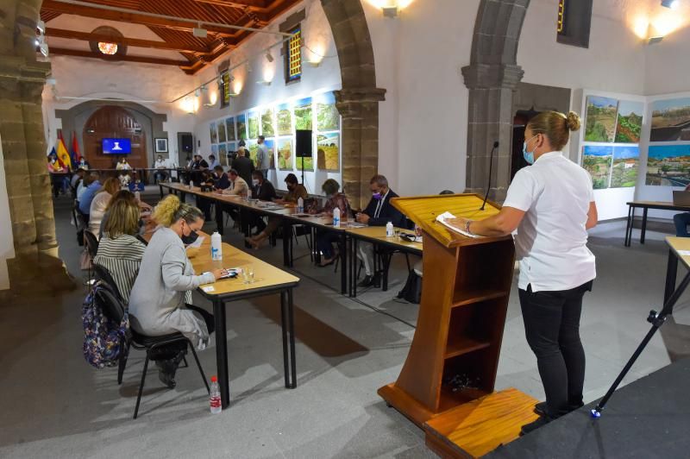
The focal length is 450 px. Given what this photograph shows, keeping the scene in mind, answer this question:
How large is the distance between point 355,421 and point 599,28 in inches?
373

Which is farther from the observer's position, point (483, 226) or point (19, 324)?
point (19, 324)

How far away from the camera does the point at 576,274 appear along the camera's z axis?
2.07 metres

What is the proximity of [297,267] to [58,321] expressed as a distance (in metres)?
3.02

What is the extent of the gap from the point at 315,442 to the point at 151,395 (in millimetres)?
1272

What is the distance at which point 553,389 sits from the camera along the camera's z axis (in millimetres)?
2166

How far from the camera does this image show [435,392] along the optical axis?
2.51 metres

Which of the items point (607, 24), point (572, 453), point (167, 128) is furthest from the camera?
point (167, 128)

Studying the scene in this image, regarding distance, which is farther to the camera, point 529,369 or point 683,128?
point 683,128

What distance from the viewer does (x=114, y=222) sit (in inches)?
134

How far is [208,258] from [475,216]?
89.4 inches

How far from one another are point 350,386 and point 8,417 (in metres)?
2.18

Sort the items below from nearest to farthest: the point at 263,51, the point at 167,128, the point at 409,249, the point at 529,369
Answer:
the point at 529,369
the point at 409,249
the point at 263,51
the point at 167,128

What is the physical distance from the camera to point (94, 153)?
18359mm

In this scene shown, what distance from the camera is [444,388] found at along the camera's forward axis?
8.98ft

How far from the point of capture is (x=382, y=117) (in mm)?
7688

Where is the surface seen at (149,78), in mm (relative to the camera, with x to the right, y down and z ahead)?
(-7962, -6134, 18500)

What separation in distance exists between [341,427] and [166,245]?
5.02ft

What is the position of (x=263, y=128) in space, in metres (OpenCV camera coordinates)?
(-2.30, -2.86, 12.80)

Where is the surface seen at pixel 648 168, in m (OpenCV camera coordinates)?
(6.67, -1.34, 9.99)

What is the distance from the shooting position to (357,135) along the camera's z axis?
7.68 metres

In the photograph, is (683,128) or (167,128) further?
(167,128)

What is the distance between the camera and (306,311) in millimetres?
4703
